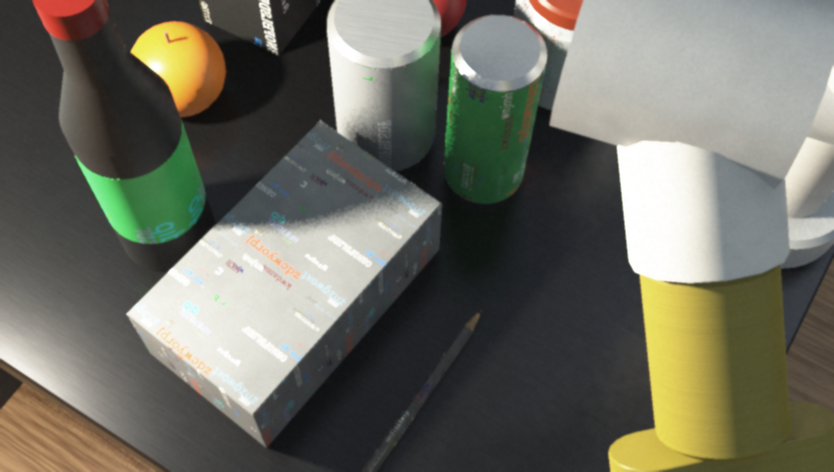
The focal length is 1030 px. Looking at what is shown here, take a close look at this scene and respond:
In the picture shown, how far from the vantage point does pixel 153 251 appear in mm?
626

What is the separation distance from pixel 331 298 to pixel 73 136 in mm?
163

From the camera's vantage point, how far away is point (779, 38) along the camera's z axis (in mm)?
306

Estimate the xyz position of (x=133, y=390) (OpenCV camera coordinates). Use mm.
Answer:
(-170, 93, 616)

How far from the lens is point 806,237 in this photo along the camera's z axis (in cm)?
63.1

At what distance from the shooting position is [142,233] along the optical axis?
606mm

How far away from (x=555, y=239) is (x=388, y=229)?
0.414 ft

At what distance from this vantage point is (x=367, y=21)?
1.948ft

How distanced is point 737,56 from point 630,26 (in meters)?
0.033

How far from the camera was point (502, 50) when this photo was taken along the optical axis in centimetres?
57.0

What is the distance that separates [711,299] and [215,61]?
0.429 m

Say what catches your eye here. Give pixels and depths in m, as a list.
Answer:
- box (290,280): 0.583 m

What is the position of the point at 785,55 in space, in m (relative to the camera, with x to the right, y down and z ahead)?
(0.109, -0.054, 0.306)

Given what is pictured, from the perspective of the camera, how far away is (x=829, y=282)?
150.8cm

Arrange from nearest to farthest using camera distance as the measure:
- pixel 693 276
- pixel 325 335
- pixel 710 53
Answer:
pixel 710 53 < pixel 693 276 < pixel 325 335

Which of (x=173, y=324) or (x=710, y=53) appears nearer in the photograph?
(x=710, y=53)

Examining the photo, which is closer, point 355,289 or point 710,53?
point 710,53

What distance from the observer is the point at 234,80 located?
2.370 ft
